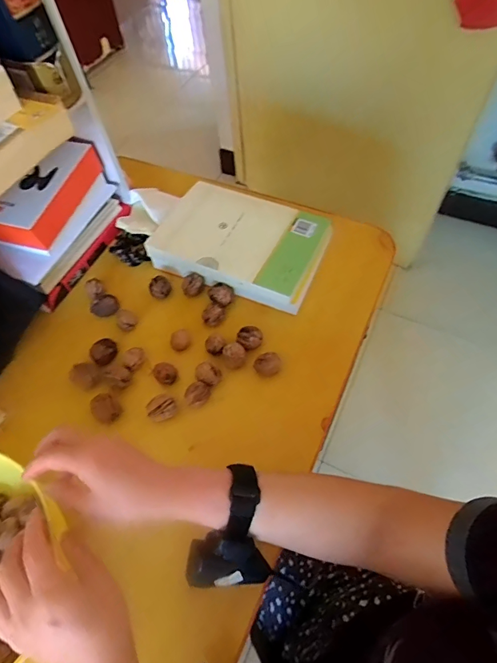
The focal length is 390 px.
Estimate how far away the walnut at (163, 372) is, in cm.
50.8
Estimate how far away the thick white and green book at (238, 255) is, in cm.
60.0
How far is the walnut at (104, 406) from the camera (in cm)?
48.8
